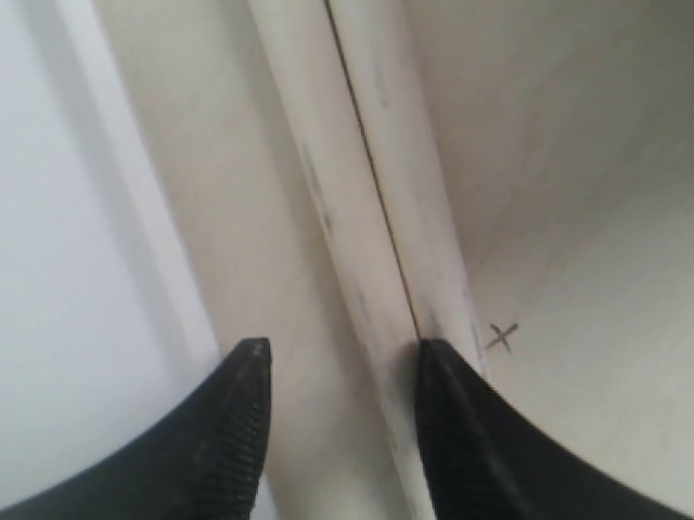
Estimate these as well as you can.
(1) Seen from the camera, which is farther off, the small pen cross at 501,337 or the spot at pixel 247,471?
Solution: The small pen cross at 501,337, I'd say.
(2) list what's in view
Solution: two black gripper fingers, two pale parallel strips, a small dark cross mark, a pale surface, a whitish panel
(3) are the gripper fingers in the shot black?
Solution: Yes, both fingers at the bottom edge are black.
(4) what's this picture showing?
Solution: A close-up of two black gripper fingers over a pale surface with two light strips running side by side, a small dark x mark to their right and a whitish panel on the left.
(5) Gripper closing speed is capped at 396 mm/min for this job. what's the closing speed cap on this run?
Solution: The closing speed is capped at 396 mm/min.
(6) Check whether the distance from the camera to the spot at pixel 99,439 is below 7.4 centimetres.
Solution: No.
